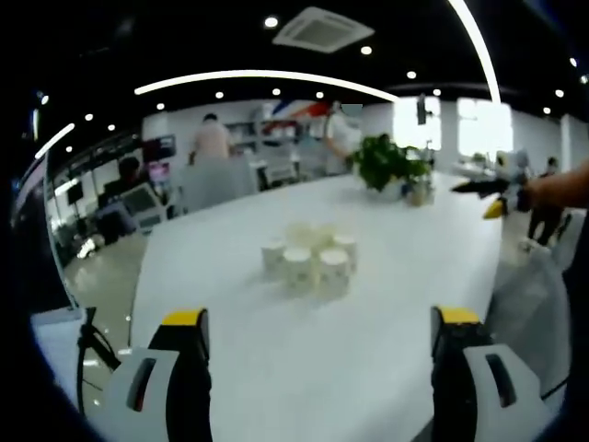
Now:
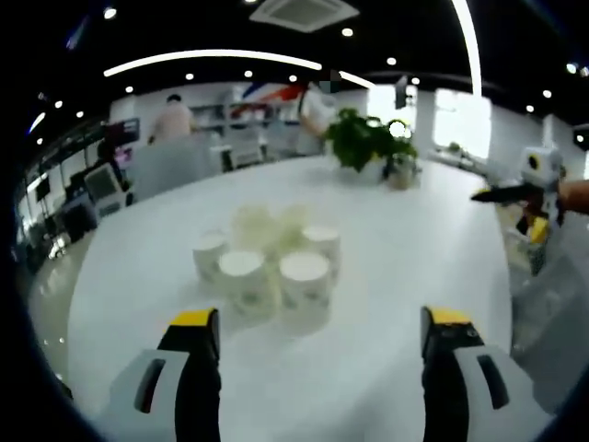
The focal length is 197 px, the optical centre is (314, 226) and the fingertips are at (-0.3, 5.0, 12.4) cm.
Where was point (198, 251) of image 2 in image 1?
[266, 249]
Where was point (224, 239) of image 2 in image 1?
[283, 243]
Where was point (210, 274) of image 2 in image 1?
[274, 265]
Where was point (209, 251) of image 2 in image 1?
[274, 250]
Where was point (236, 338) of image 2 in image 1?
[282, 313]
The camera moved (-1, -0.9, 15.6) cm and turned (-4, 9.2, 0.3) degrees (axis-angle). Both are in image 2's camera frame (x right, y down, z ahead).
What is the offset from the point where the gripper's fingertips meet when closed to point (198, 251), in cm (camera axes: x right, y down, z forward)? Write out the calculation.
Same point in image 1: (266, 249)
Lens distortion: too large to triangulate
Depth by eye ≈ 22.2 cm
Right of the camera ≈ -15.2 cm
Down from the camera ≈ 3.3 cm
From the fingertips = (right, down, depth) - fingertips = (-15.2, 3.3, 22.2) - (-0.3, 5.0, 12.4) = (-14.9, -1.7, 9.8) cm
Would the fingertips close on that exact spot? no
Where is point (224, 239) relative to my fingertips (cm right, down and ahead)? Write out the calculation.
Same point in image 1: (283, 243)
Lens distortion: too large to triangulate
Depth by eye ≈ 24.4 cm
Right of the camera ≈ -12.2 cm
Down from the camera ≈ 1.8 cm
From the fingertips = (right, down, depth) - fingertips = (-12.2, 1.8, 24.4) - (-0.3, 5.0, 12.4) = (-11.9, -3.2, 12.0) cm
Would the fingertips close on that exact spot? no
